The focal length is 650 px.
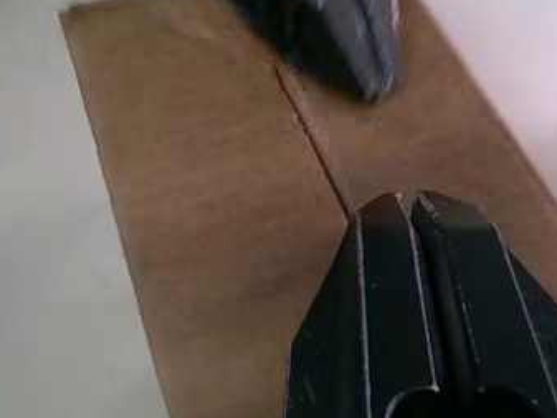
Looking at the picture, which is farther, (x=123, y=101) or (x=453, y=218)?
(x=123, y=101)

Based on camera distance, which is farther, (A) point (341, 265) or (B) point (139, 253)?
(B) point (139, 253)

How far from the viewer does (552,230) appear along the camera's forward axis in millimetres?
104

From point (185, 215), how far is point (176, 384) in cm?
2.7

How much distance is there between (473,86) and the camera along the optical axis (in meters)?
0.125

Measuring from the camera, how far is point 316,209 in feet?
0.352

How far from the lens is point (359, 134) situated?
117 mm

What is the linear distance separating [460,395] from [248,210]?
0.178 ft

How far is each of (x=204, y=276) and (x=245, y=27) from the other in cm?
4.5

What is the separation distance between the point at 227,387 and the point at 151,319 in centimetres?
1.7

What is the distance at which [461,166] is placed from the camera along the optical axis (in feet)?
0.370

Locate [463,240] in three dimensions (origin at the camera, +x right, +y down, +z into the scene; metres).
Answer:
(0.023, 0.004, 0.077)

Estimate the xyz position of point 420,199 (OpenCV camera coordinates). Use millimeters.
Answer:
(22, -2, 97)

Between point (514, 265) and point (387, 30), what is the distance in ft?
0.159

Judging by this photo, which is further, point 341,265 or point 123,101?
point 123,101

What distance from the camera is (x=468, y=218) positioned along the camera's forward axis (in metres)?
0.086

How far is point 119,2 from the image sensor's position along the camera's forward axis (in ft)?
0.448

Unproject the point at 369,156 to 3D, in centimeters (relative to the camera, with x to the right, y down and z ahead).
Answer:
(1.6, -0.9, 11.4)

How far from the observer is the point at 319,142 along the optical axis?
114mm

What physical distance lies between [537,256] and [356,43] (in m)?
0.045

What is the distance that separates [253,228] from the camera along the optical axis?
0.347 ft
